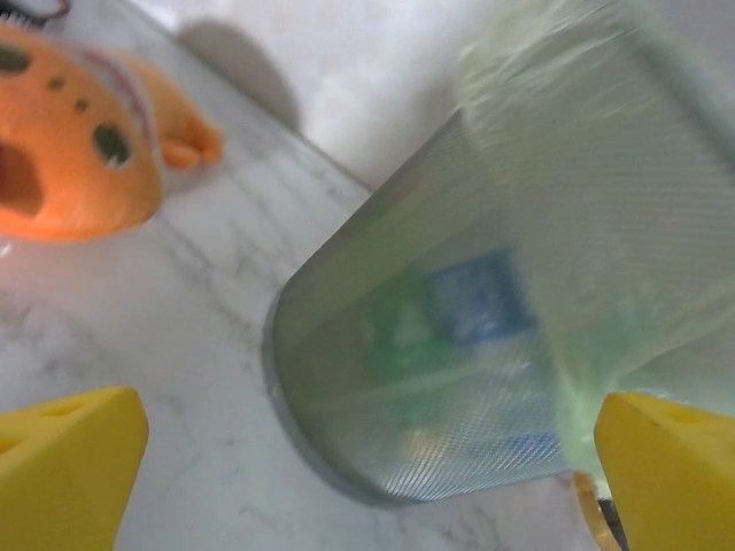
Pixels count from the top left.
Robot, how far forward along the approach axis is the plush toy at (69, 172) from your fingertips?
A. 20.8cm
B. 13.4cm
B
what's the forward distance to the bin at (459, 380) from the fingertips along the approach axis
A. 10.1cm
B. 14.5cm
A
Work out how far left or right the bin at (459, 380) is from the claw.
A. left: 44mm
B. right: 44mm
B
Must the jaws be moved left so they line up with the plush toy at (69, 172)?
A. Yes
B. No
A
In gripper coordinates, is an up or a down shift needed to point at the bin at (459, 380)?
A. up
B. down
B
